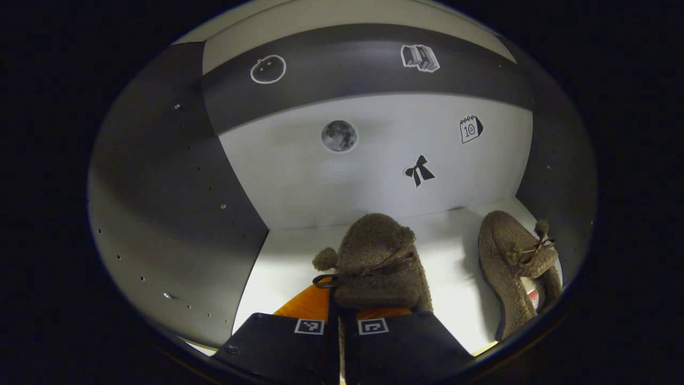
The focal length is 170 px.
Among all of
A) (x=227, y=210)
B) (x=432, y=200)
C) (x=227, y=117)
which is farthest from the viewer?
(x=432, y=200)

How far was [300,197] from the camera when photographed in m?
0.230

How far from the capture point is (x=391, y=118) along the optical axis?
0.158 m

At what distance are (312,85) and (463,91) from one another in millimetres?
170

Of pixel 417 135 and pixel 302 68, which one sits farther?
pixel 417 135

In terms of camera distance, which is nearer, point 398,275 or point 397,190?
point 398,275

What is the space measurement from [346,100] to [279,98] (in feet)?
0.230

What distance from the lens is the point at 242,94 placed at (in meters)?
0.136

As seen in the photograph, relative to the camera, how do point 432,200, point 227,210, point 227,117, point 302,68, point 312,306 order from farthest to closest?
1. point 432,200
2. point 227,210
3. point 227,117
4. point 302,68
5. point 312,306

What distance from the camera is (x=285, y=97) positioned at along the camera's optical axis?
0.144m

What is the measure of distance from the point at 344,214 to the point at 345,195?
0.038m

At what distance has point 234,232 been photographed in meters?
0.196

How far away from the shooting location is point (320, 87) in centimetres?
13.8

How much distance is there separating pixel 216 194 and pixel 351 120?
18.9cm

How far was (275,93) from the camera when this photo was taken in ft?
0.459

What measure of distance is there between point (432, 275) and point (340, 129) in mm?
220

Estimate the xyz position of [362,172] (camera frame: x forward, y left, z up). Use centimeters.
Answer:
(20.3, -2.4, 2.9)

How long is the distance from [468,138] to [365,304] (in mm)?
228

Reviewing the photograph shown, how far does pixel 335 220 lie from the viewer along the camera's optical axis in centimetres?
25.6

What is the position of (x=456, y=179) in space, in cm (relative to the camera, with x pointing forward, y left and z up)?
(20.1, -16.1, 2.3)

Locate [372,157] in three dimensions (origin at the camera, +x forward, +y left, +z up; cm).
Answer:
(18.9, -3.5, 4.8)

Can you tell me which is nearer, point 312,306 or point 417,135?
point 312,306

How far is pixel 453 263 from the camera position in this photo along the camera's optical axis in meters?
0.168
